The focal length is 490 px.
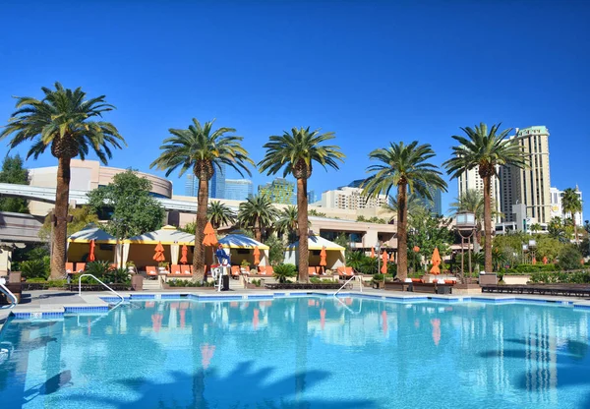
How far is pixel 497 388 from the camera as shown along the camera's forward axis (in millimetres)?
8688

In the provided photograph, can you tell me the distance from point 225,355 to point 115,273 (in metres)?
16.5

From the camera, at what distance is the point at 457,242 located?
2933 inches

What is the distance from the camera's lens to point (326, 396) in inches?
322

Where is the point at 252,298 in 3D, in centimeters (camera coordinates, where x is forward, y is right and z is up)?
(2494, -217, -476)

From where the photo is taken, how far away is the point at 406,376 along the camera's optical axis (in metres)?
9.60

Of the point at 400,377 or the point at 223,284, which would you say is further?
the point at 223,284

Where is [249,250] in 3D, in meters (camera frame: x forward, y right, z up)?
(42.16, -3.92, -3.92)

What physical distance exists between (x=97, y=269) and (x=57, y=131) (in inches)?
287

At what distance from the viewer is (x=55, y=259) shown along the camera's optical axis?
24922 mm

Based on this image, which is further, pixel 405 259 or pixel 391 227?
pixel 391 227

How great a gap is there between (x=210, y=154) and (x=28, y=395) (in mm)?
21721

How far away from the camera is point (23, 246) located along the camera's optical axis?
148 ft

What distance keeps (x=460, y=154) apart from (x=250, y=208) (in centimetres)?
1963

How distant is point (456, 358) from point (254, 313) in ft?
31.8

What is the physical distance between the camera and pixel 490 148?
3294cm

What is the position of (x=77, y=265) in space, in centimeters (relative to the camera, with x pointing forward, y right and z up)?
(3017, -1335, -377)

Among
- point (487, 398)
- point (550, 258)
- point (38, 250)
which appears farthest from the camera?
point (550, 258)

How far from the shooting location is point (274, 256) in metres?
43.8

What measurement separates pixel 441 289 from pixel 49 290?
19642mm

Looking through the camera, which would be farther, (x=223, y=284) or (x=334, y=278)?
(x=334, y=278)

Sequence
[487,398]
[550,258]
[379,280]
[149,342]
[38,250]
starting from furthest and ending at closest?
[550,258], [38,250], [379,280], [149,342], [487,398]

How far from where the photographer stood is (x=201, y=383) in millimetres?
8781
